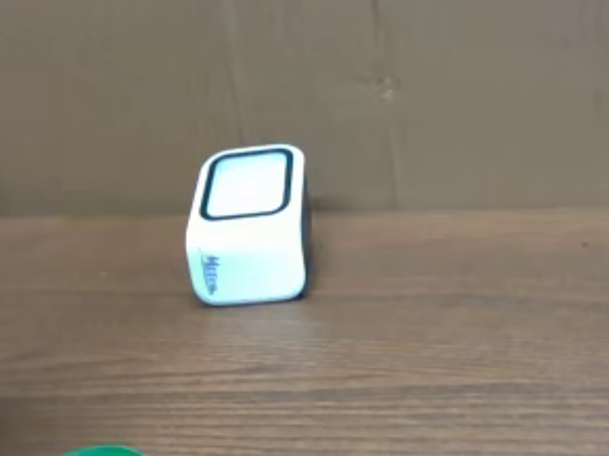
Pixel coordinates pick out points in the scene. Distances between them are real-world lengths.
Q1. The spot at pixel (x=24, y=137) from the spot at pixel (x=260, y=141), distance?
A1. 29.3 cm

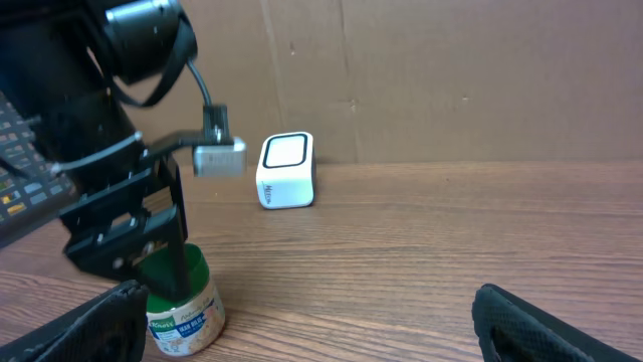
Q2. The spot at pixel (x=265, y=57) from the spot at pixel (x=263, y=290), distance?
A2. 43.7 cm

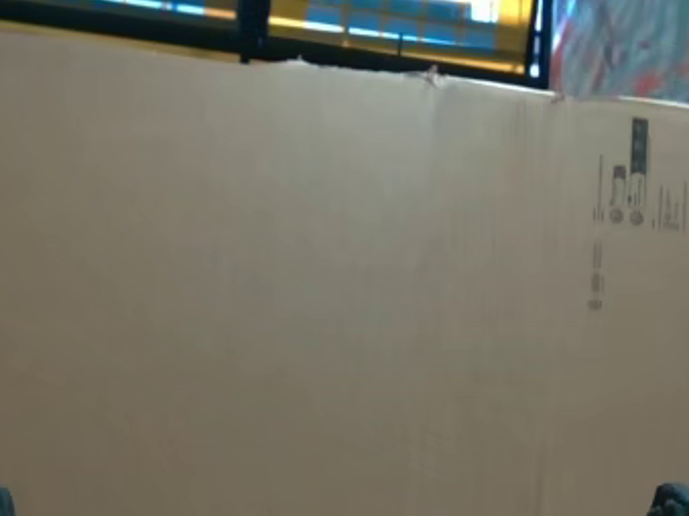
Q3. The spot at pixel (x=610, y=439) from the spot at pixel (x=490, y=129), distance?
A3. 35.8 cm

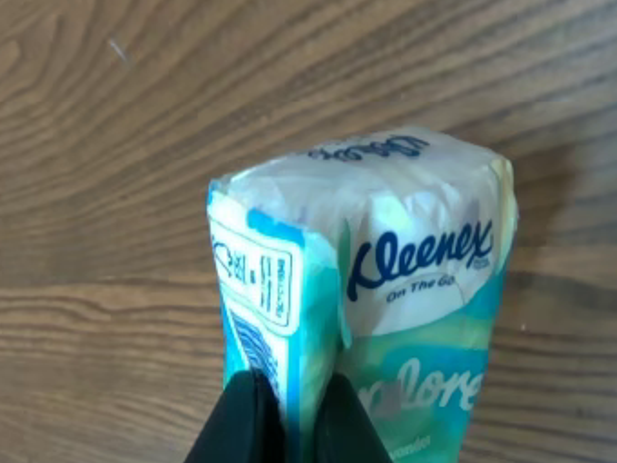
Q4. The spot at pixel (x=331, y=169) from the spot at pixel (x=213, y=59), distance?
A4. 12.9 cm

